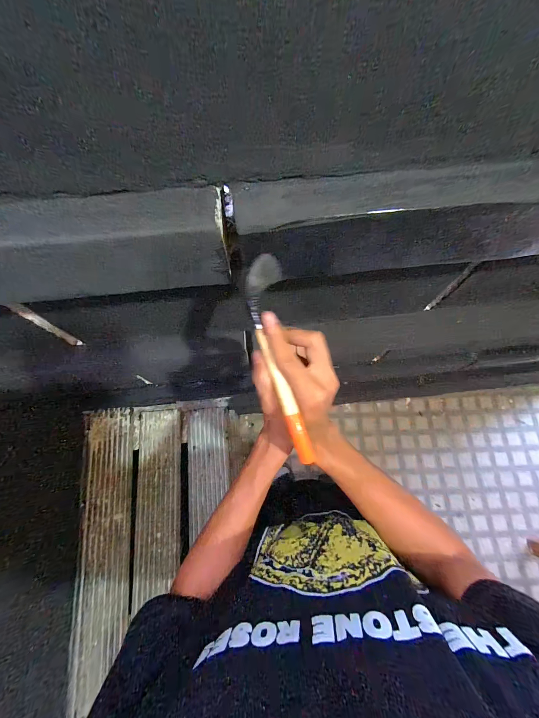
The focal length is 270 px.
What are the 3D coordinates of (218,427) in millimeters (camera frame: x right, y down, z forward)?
(-178, 240, 954)

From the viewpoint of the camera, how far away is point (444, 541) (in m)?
0.33

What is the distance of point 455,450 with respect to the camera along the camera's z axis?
1.742 feet

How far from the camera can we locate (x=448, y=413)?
54.9cm

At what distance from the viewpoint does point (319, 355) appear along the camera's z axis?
26.3 centimetres

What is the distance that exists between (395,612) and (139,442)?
2.985 feet

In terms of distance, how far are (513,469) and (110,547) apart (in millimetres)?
1888

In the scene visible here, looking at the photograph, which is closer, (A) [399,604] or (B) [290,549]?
(A) [399,604]

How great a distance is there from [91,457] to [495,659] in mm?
1016

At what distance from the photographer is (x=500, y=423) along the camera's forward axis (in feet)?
1.79

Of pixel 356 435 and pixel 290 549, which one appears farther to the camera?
pixel 356 435

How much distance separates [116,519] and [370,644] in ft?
2.98

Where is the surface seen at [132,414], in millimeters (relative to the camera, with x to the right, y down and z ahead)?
(-482, 197, 957)

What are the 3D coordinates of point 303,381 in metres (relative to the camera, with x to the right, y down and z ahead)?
(0.031, 0.020, 0.247)

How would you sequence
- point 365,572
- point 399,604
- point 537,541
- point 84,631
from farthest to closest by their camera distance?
point 537,541 > point 84,631 > point 365,572 > point 399,604

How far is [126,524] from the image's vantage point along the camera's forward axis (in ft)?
2.79

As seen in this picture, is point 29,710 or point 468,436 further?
point 468,436

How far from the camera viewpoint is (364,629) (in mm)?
202

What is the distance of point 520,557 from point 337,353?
1586 millimetres

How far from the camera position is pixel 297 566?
0.942 ft

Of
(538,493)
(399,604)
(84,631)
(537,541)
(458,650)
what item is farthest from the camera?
(538,493)

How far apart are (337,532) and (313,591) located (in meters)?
0.08

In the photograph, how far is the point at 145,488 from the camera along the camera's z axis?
890 millimetres
